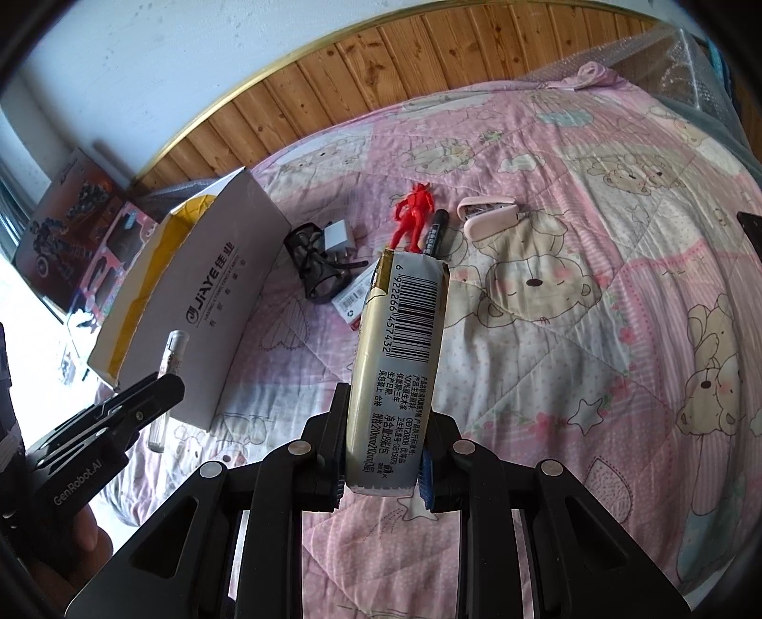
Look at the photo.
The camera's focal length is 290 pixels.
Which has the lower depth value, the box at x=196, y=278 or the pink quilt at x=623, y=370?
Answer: pink quilt
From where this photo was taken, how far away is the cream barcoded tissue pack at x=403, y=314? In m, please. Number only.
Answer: 0.081
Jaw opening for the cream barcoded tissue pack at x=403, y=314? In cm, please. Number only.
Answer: 2.3
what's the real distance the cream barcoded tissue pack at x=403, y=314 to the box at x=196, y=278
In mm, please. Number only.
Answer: 272
